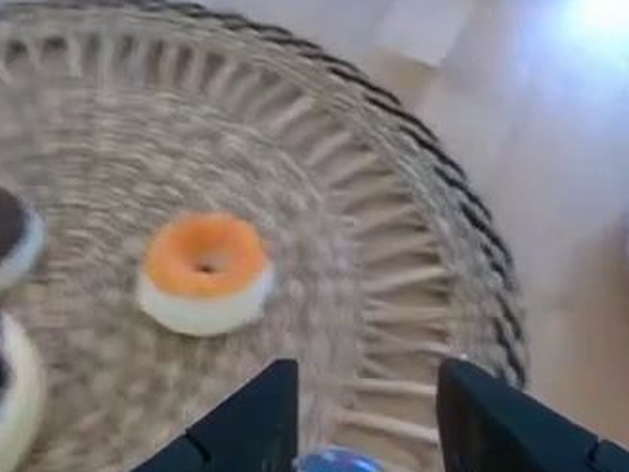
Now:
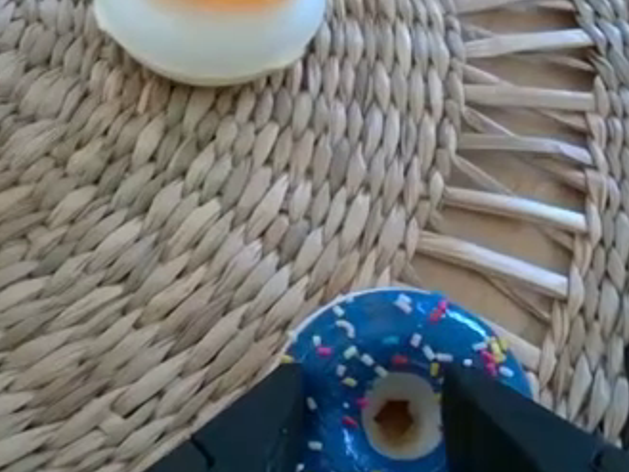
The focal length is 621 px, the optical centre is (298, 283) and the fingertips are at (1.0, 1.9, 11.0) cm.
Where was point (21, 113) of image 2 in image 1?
[99, 364]
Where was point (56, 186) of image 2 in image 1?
[121, 407]
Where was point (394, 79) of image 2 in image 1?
[324, 314]
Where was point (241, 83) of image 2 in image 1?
[226, 332]
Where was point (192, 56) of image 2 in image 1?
[196, 323]
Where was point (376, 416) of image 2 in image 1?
out of view
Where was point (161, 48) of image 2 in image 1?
[179, 320]
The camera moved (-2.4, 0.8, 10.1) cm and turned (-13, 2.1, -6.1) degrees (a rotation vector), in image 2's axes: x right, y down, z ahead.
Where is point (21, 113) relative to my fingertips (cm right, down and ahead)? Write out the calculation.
In image 1: (99, 364)
Lens distortion: small
Without the rotation = (99, 364) rotated by (13, -2.1, 6.1) degrees = (73, 200)
Disparity in y = 200 - 113 = 87 px
Pixels from centre = 200 - 283 = -83 px
Depth = (focal length * move down - pixels from centre * move ahead) / disparity = (621 * 0.8 - (-83) * 10.1) / 87 = (496.8 - (-838.3)) / 87 = 1335.1 / 87 = 15.3 cm
Right of the camera = (x - centre x) * depth / focal length = (21 - 298) * 15.3 / 621 = -6.8 cm
Down from the camera = (y - centre y) * depth / focal length = (113 - 283) * 15.3 / 621 = -4.2 cm
From the fingertips = (right, down, depth) - fingertips = (-6.8, -4.2, 15.3) - (1.0, 1.9, 11.0) = (-7.8, -6.1, 4.3) cm
Between the fingers? no
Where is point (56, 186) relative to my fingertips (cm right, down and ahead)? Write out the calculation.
In image 1: (121, 407)
Lens distortion: small
Without the rotation = (121, 407) rotated by (13, -2.1, 6.1) degrees = (94, 245)
Disparity in y = 245 - 186 = 59 px
Pixels from centre = 245 - 283 = -38 px
Depth = (focal length * move down - pixels from centre * move ahead) / disparity = (621 * 0.8 - (-38) * 10.1) / 59 = (496.8 - (-383.8)) / 59 = 880.6 / 59 = 14.9 cm
Right of the camera = (x - centre x) * depth / focal length = (56 - 298) * 14.9 / 621 = -5.8 cm
Down from the camera = (y - centre y) * depth / focal length = (186 - 283) * 14.9 / 621 = -2.3 cm
From the fingertips = (right, down, depth) - fingertips = (-5.8, -2.3, 14.9) - (1.0, 1.9, 11.0) = (-6.8, -4.2, 3.9) cm
Between the fingers? no
